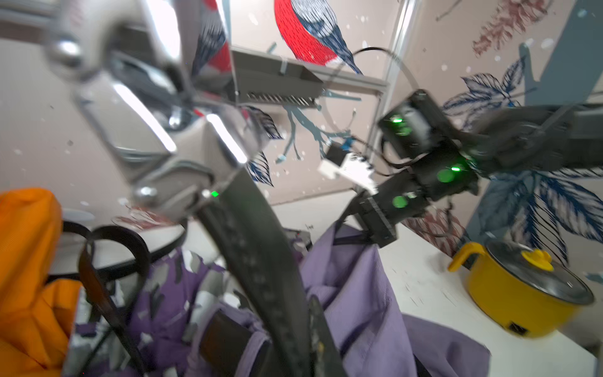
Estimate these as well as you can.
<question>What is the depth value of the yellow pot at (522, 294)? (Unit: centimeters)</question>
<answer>Depth: 42.1 cm.</answer>
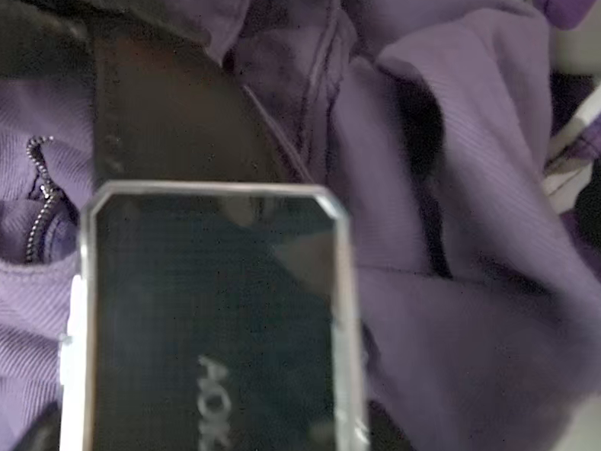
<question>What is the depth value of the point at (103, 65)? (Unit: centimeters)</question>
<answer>Depth: 9.0 cm.</answer>
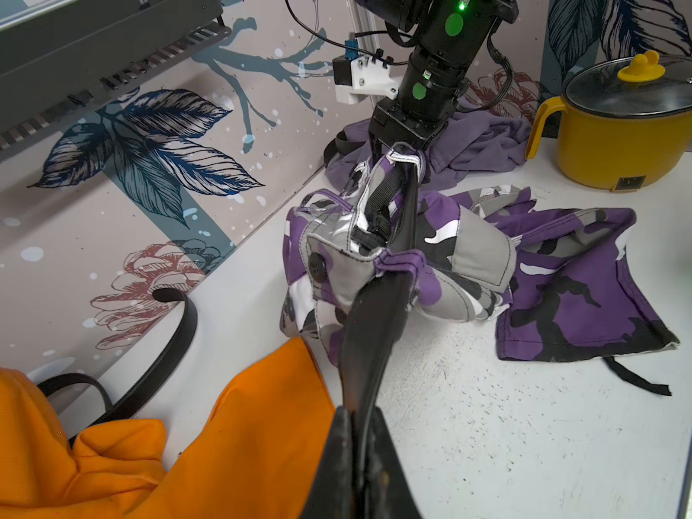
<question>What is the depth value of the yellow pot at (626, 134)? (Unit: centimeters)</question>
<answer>Depth: 37.4 cm.</answer>
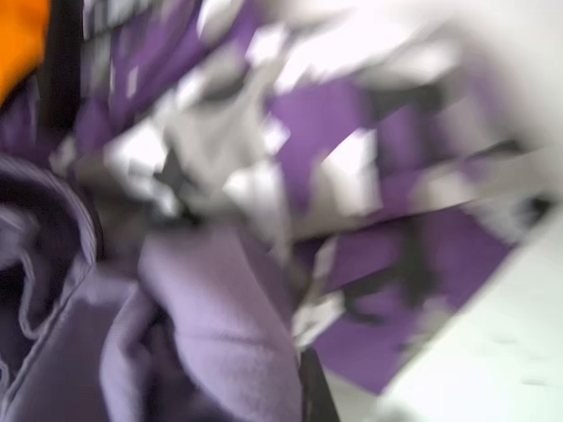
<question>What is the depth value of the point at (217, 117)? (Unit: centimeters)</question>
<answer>Depth: 21.3 cm.</answer>
